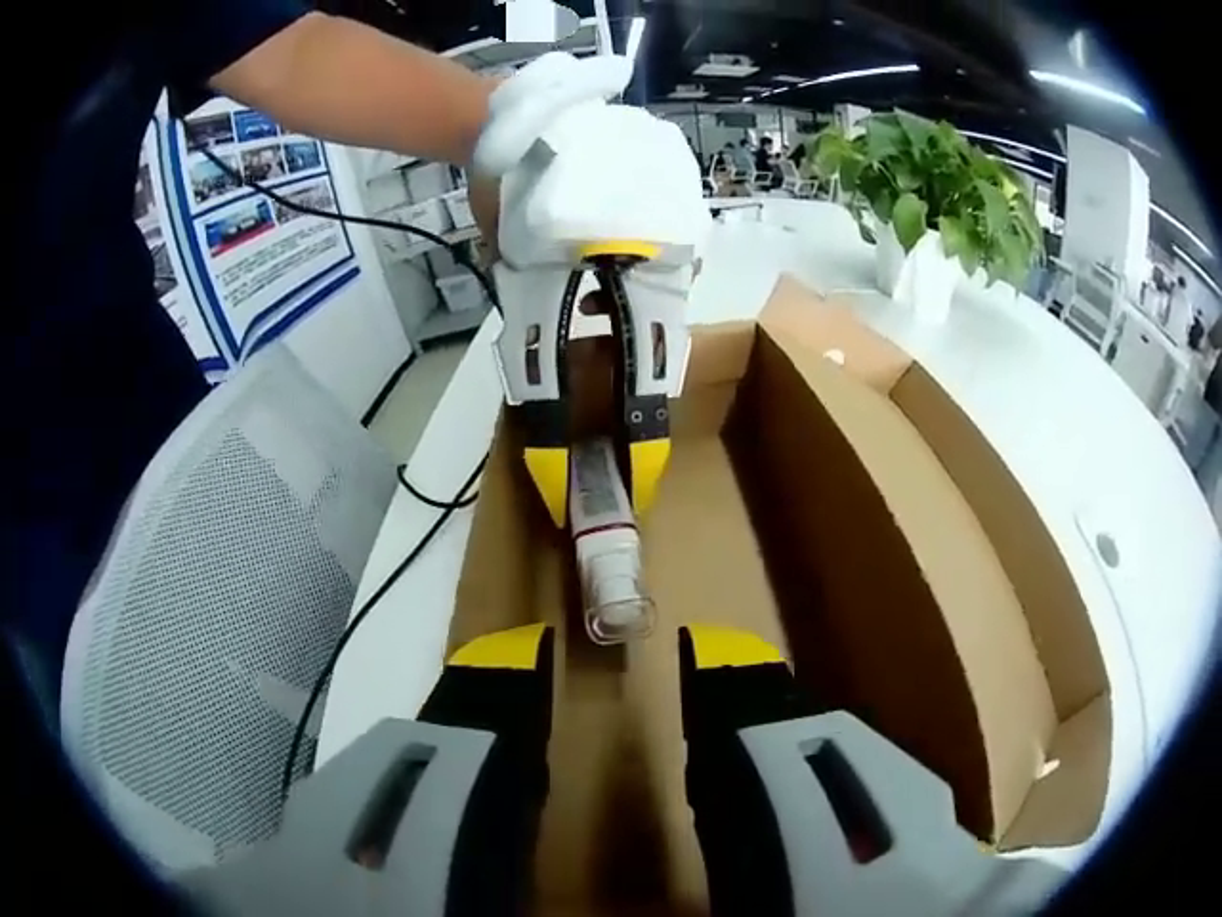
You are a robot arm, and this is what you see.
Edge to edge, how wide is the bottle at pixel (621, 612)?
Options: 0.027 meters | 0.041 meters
0.027 meters

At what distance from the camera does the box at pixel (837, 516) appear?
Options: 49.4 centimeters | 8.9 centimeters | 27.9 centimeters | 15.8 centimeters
15.8 centimeters

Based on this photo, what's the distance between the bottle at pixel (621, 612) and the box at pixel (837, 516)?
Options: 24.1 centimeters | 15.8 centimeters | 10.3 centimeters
10.3 centimeters

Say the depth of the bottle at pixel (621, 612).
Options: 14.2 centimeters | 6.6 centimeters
14.2 centimeters

